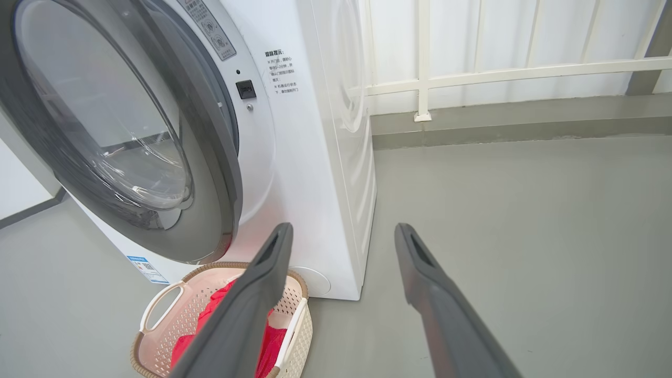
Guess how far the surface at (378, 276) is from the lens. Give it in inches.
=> About 25.4 inches
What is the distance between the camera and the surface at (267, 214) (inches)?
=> About 17.8 inches
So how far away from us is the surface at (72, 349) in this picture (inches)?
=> About 24.8 inches
